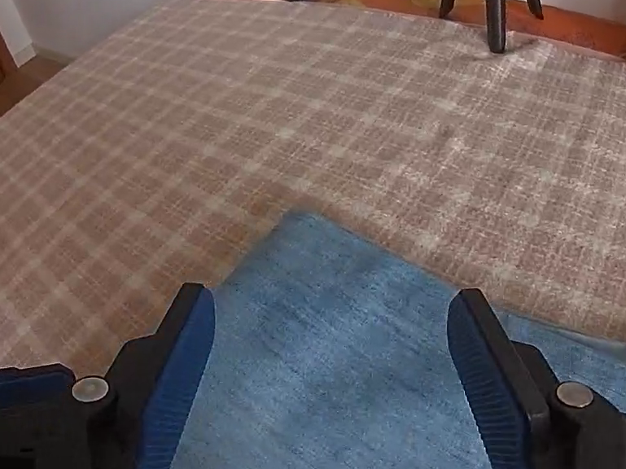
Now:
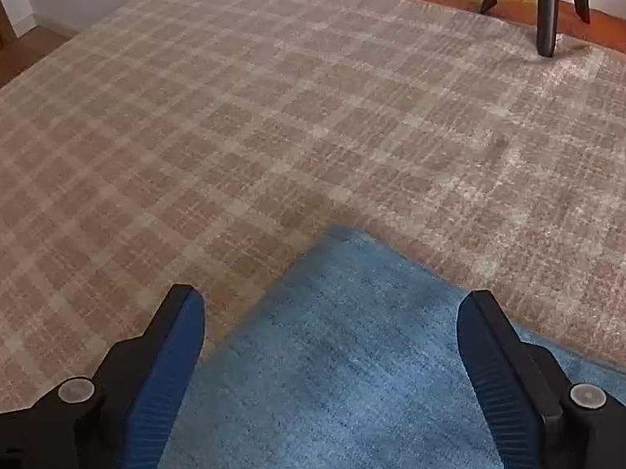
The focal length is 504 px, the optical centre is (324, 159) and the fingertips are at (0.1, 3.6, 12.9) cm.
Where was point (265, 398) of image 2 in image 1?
[227, 350]
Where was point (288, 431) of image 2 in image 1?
[247, 377]
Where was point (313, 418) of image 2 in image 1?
[268, 365]
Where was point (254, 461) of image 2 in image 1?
[218, 403]
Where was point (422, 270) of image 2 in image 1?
[369, 244]
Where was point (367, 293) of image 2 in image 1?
[316, 262]
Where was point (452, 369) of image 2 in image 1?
[389, 323]
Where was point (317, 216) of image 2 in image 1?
[282, 205]
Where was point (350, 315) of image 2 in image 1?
[301, 280]
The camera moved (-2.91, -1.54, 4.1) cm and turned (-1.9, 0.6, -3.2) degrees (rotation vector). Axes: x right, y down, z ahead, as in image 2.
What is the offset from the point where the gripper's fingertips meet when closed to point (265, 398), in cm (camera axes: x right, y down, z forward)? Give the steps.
Match in image 1: (227, 350)
Lens distortion: too large to triangulate
Estimated depth ≈ 18.7 cm
Right of the camera ≈ -2.4 cm
Down from the camera ≈ 9.7 cm
Offset = (right, down, depth) - fingertips = (-2.4, 9.7, 18.7) - (0.1, 3.6, 12.9) = (-2.5, 6.1, 5.8) cm
Between the fingers? no
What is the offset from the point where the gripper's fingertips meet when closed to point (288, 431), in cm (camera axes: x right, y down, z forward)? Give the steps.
Match in image 1: (247, 377)
Lens distortion: too large to triangulate
Estimated depth ≈ 17.7 cm
Right of the camera ≈ -1.4 cm
Down from the camera ≈ 10.7 cm
Offset = (right, down, depth) - fingertips = (-1.4, 10.7, 17.7) - (0.1, 3.6, 12.9) = (-1.5, 7.1, 4.8) cm
Between the fingers? no
